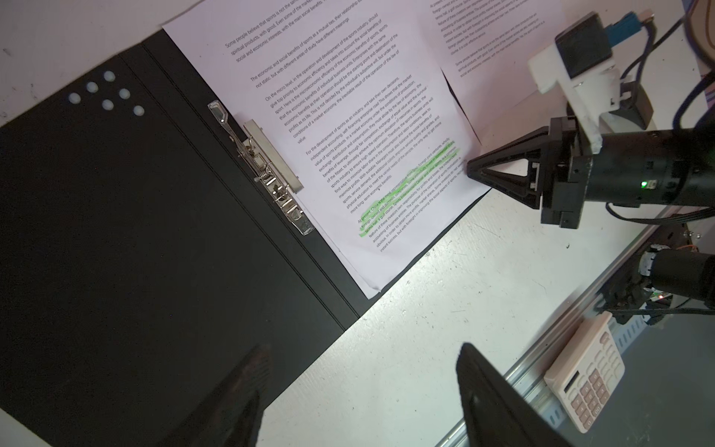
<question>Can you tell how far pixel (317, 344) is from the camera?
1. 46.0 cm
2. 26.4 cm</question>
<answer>2.</answer>
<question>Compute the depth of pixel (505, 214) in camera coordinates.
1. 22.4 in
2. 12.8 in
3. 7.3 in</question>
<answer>2.</answer>
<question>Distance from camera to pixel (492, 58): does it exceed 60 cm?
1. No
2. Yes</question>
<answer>1.</answer>
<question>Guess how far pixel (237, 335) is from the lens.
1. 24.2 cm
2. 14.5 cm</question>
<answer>1.</answer>
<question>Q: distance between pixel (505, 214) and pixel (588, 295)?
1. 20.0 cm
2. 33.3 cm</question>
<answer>1.</answer>
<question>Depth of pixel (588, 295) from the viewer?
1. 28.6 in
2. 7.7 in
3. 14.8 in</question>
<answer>3.</answer>
